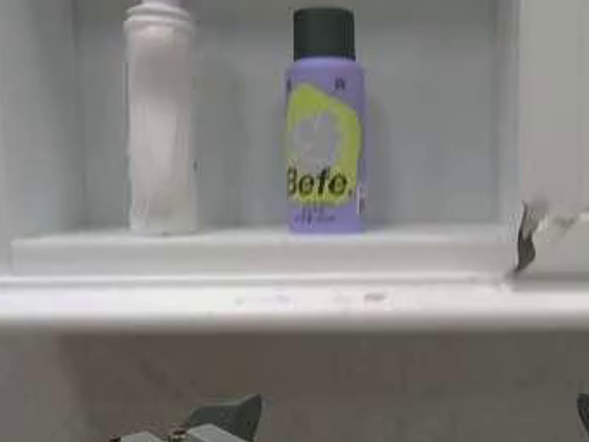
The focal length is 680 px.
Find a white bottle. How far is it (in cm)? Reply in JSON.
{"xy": [159, 95], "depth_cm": 36.0}
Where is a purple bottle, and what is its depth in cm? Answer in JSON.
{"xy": [327, 119], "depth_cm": 36.5}
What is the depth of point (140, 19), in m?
0.355
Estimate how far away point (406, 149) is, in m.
0.439
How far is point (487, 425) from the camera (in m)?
0.465
